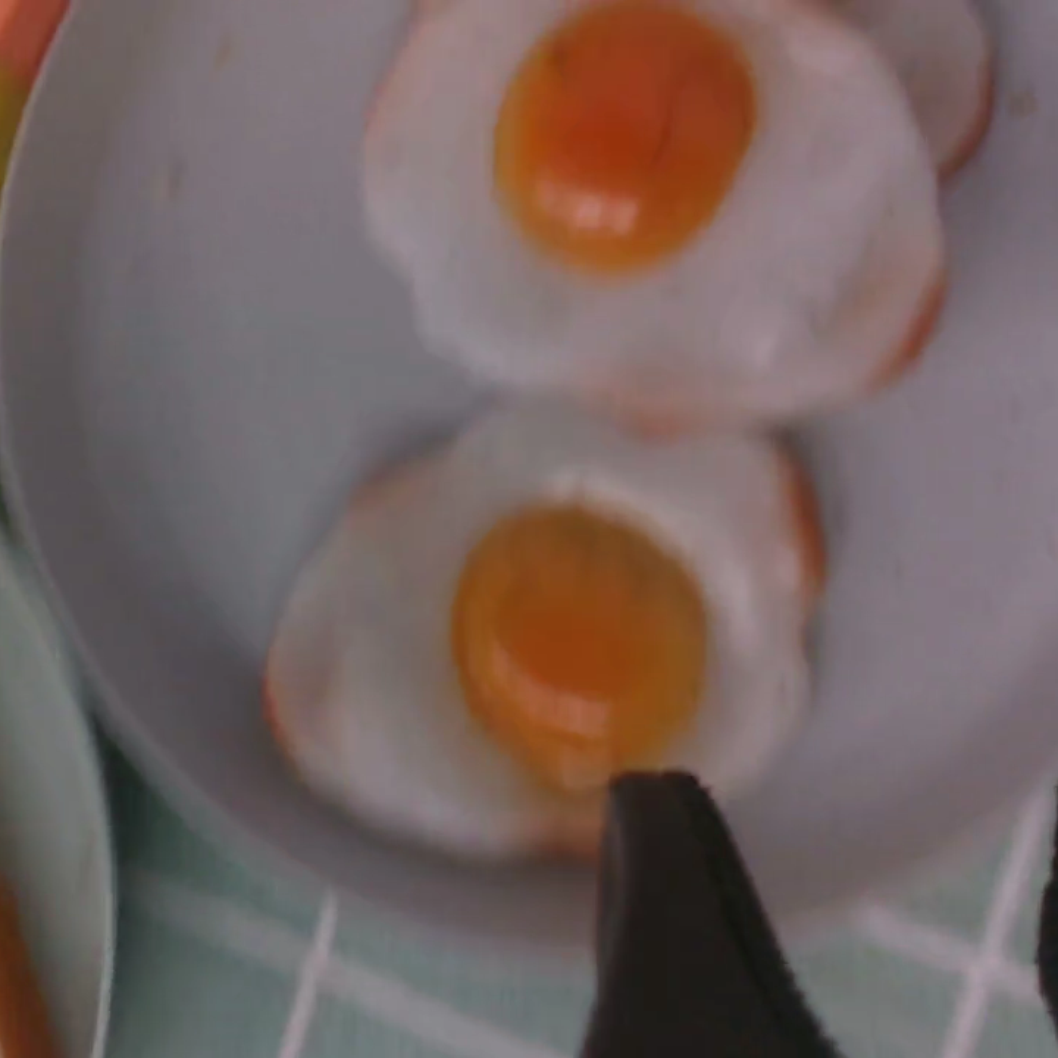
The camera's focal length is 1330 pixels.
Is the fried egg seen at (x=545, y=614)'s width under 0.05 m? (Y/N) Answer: N
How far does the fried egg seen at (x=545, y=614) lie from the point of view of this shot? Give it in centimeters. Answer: That's 21.3 cm.
